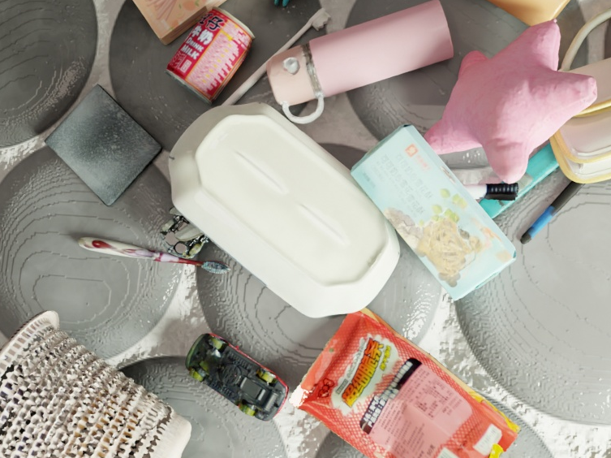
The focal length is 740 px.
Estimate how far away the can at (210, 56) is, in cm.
84.8
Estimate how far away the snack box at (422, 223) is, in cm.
76.0
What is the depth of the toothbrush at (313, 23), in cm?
86.0
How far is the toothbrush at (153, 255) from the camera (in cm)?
85.0
